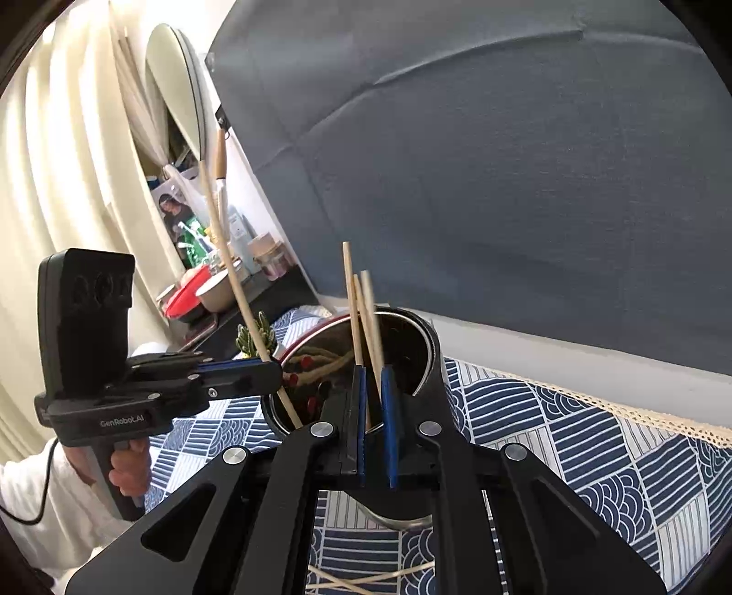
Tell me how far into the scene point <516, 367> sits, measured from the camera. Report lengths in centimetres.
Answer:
About 30.4 centimetres.
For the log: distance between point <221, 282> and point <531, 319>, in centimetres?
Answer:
About 58.3 centimetres.
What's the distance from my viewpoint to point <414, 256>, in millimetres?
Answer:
About 358 millimetres.
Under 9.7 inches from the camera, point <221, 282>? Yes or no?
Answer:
No.
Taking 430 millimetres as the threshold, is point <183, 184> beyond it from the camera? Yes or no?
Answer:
Yes.
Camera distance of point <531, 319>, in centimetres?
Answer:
About 28.7 centimetres.
